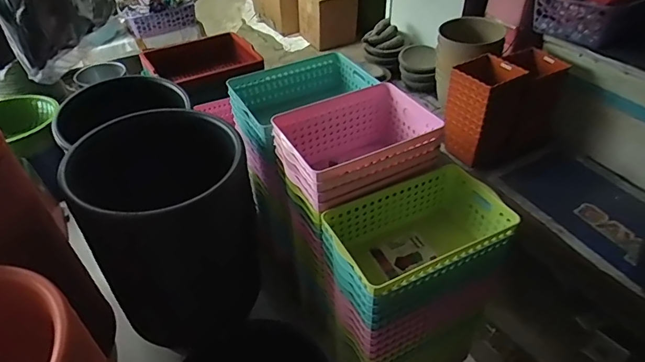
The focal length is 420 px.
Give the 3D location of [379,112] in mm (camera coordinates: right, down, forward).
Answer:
(114, -139, 837)

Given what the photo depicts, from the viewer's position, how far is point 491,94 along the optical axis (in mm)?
1279

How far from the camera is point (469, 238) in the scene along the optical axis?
74.2cm

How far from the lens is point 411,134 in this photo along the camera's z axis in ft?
2.621

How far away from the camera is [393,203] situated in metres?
0.730

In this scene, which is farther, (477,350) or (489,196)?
(477,350)

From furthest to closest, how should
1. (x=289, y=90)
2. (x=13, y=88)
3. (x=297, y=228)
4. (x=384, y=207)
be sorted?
(x=13, y=88)
(x=289, y=90)
(x=297, y=228)
(x=384, y=207)

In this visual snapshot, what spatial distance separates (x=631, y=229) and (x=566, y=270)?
244mm

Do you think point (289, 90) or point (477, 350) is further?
point (477, 350)

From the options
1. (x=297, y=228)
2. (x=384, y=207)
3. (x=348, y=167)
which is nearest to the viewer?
(x=348, y=167)

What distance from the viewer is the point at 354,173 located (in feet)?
2.177

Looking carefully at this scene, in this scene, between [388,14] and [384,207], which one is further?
[388,14]

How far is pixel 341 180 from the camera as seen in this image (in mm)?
655

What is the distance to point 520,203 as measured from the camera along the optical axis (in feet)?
4.620

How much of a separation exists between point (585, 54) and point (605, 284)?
2.519 feet

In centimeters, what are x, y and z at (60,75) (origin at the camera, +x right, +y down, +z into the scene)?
(-98.9, -40.1, 157.1)

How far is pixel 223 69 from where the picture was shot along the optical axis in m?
1.630

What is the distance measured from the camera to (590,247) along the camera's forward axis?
1.220m

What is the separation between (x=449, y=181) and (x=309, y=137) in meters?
0.274

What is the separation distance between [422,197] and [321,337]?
0.390 metres

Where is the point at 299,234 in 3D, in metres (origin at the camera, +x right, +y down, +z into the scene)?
(-0.044, 0.105, 0.810)

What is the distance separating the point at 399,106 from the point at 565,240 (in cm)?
82.7

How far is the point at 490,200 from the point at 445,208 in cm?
11.9
